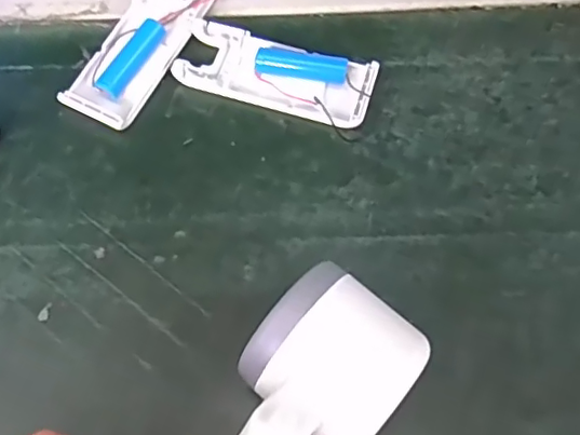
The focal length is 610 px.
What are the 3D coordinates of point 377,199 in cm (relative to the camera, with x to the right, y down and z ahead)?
(4.4, -1.0, 31.1)

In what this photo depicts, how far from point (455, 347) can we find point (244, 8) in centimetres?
21.8

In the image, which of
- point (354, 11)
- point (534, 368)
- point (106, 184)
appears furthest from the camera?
point (354, 11)

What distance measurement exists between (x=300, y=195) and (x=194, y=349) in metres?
0.091

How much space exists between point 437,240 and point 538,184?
61mm

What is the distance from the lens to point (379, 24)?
351 mm

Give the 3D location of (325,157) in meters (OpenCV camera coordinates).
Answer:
(0.018, -0.032, 0.319)

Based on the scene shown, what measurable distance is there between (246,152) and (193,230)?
5.0 cm

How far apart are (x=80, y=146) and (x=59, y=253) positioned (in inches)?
2.31

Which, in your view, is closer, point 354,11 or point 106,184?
point 106,184

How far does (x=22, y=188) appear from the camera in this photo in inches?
12.09

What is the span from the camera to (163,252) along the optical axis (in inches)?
11.69

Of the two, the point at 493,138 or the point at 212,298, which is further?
the point at 493,138

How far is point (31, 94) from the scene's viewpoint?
32.9 centimetres

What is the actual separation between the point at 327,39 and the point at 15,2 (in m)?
0.186

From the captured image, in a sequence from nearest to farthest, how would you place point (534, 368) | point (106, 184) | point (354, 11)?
1. point (534, 368)
2. point (106, 184)
3. point (354, 11)

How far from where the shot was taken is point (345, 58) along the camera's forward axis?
33.1 cm

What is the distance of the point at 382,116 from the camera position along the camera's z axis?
1.078 feet

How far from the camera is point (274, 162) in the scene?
1.042 ft

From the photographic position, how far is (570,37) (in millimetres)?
349

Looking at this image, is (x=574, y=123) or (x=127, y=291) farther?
(x=574, y=123)

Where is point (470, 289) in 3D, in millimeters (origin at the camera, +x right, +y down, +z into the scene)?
(83, 33, 292)

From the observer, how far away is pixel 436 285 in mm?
293
